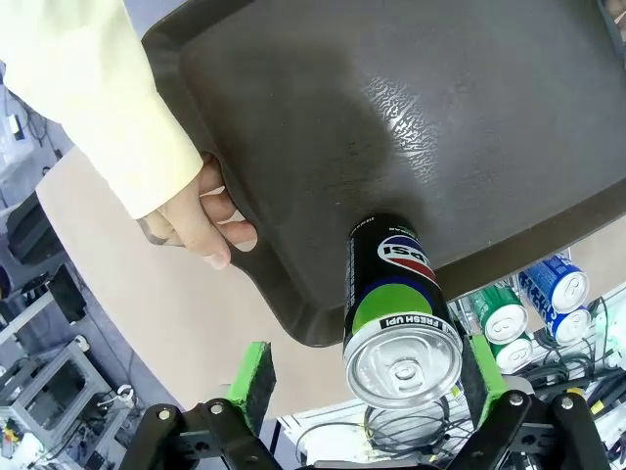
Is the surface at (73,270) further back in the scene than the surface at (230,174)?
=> Yes
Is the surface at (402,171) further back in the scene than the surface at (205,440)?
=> Yes
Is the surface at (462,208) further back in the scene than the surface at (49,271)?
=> No
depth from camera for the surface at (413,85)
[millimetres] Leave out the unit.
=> 215
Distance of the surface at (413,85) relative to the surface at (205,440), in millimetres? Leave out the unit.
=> 230
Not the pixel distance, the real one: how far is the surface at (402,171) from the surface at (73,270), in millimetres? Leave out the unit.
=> 1993
